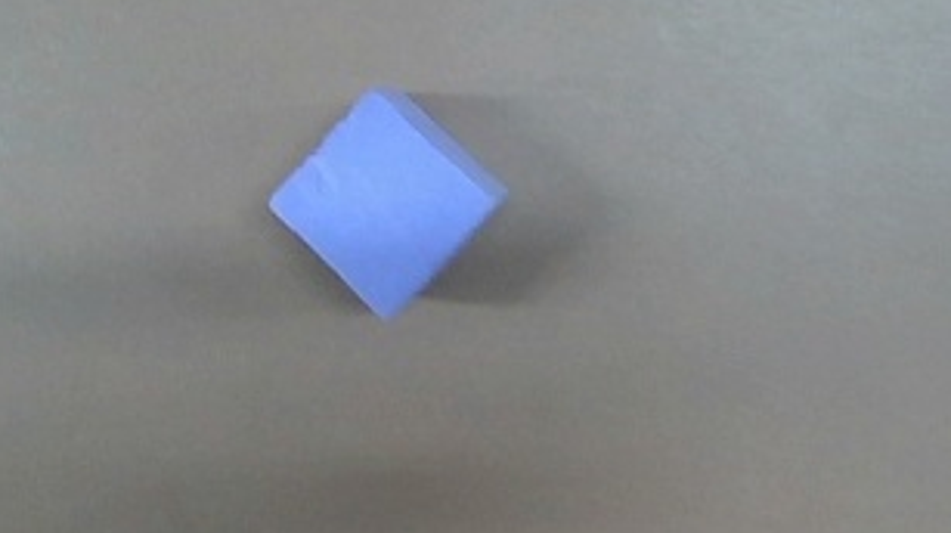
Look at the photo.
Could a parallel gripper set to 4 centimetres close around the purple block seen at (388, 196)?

Nope.

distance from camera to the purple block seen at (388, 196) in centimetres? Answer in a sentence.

The purple block seen at (388, 196) sits about 42.2 centimetres away.

